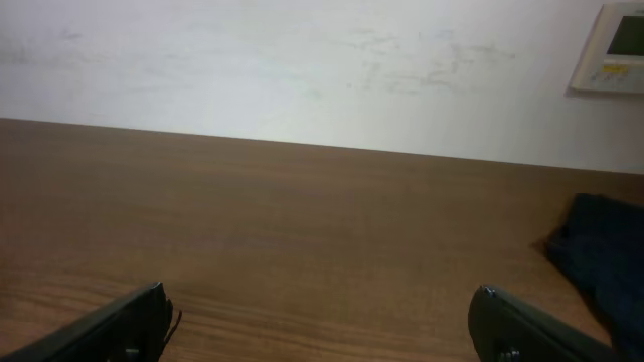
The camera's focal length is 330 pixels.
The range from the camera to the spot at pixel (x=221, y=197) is 45.6cm.
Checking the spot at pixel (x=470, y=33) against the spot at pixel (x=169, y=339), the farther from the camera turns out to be the spot at pixel (x=470, y=33).
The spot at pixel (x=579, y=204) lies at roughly 46.5cm from the camera.
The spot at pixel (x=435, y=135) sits 59.4cm from the camera.
